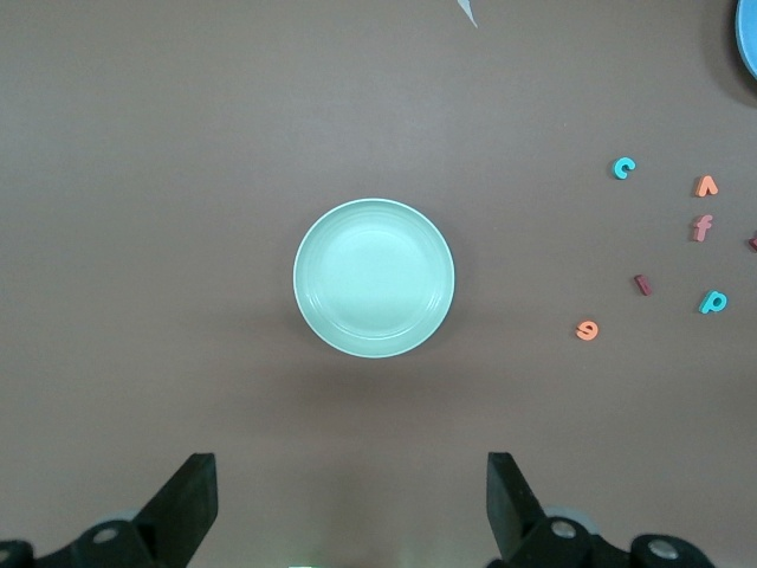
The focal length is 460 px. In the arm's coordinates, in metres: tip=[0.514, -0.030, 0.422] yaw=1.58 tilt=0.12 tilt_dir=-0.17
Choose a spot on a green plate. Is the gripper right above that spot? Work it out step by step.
Green plate: at (374, 269)
Spot straight below the gripper: (381, 268)
Offset right in the image: about -0.008 m
Offset up in the image: about -0.001 m
Image right, in the arm's axes = (cos(yaw), sin(yaw)) = (cos(1.58), sin(1.58)) = (-0.009, 1.000)
Image up, in the arm's axes = (-sin(yaw), cos(yaw)) = (-1.000, -0.009)
Move = offset right * image right + offset up * image up = -0.008 * (-0.009, 1.000) + (-0.001) * (-1.000, -0.009) = (0.001, -0.008) m
Target = tip + move = (0.514, -0.030) + (0.001, -0.008) = (0.515, -0.038) m
Length of the move = sqrt(0.001^2 + (-0.008)^2) = 0.008 m
Lined up (within 0.02 m)? 0.008 < 0.02, so yes
